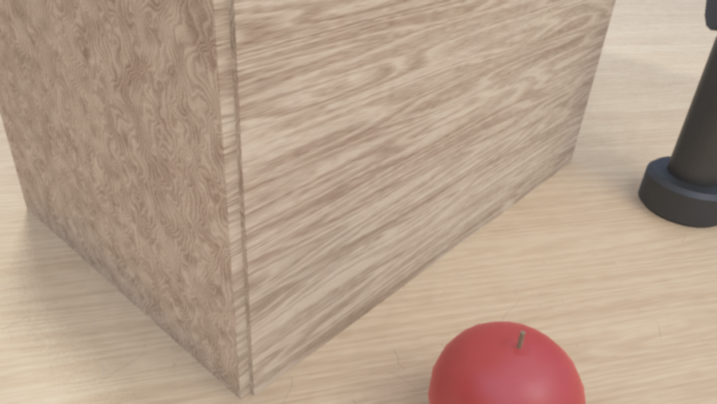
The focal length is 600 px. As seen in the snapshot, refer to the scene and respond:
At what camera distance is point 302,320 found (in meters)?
0.363

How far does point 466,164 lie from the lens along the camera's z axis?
1.471 feet

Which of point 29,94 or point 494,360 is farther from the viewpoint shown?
point 29,94

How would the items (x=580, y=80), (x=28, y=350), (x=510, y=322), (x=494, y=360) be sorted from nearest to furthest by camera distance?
1. (x=494, y=360)
2. (x=510, y=322)
3. (x=28, y=350)
4. (x=580, y=80)

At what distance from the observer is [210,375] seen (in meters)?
0.368

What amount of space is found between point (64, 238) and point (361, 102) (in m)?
0.283

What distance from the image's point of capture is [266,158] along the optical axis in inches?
11.18

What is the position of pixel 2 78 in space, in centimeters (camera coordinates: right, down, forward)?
(-25.1, -8.7, 42.7)

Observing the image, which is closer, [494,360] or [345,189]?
[494,360]

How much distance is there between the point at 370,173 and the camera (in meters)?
0.356

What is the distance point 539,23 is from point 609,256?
0.645 feet

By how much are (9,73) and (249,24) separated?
0.849 ft

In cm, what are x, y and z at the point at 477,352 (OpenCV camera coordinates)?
(5.9, 7.5, 30.1)

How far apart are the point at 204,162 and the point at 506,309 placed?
254mm

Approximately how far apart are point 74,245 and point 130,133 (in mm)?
177

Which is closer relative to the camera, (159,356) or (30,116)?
(159,356)

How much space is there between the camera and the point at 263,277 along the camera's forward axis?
31.8cm

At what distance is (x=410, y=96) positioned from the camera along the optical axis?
355 mm

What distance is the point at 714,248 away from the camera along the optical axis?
0.515 metres

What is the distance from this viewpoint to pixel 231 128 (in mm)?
265

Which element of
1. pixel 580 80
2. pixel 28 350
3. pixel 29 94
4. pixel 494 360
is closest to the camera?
pixel 494 360

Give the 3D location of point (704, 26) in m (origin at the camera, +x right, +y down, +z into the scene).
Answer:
(0.651, -0.329, 1.136)

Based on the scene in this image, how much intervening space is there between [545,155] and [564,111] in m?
0.043
